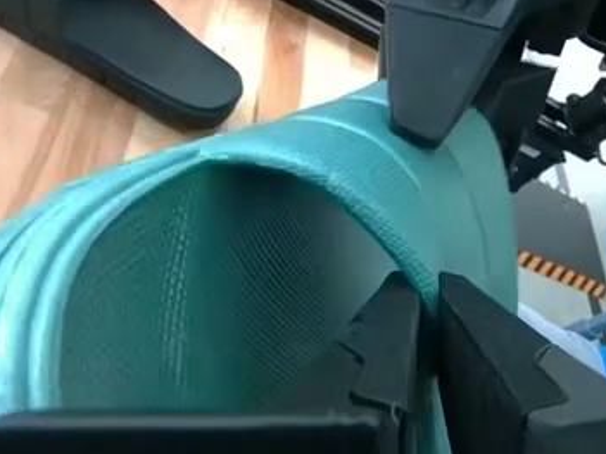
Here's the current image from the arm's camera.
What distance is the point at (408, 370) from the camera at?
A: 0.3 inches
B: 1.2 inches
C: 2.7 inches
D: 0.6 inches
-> C
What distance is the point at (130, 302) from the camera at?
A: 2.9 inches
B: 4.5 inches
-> B
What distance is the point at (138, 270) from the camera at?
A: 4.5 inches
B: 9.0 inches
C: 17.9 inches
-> A
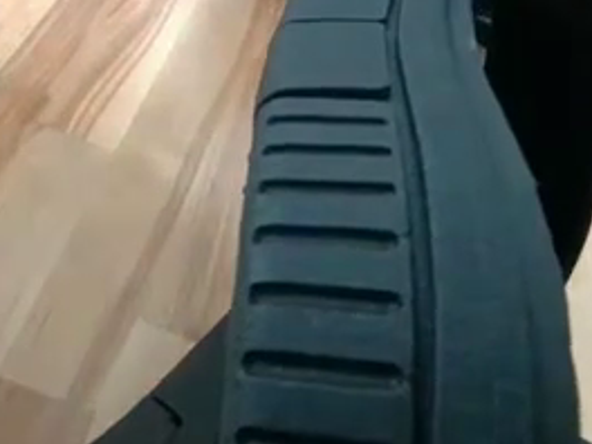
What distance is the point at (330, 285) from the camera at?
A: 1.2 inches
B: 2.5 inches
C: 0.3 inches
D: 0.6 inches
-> B
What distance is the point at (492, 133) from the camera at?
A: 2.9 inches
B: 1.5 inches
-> A
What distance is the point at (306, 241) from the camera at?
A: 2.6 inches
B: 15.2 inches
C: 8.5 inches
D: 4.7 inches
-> A
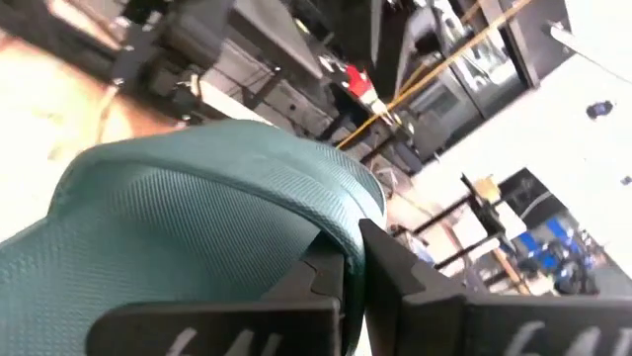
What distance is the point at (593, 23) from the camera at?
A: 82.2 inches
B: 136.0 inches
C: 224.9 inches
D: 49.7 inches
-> B
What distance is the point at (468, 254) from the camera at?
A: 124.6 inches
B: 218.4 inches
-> A
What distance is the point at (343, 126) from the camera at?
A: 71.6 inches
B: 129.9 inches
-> B
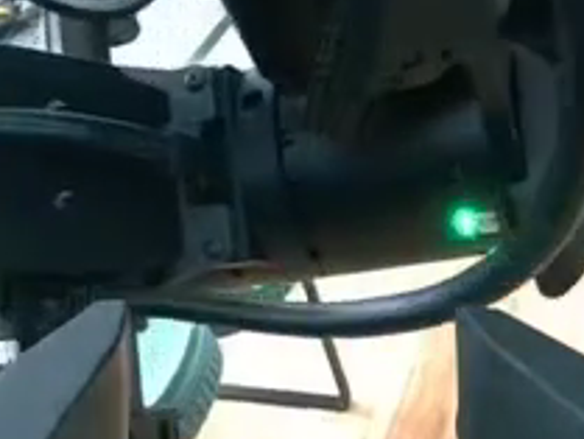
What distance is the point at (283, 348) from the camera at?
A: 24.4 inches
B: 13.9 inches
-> A
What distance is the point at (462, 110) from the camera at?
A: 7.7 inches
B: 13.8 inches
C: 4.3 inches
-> A
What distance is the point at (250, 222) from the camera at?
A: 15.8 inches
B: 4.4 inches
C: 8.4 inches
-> C
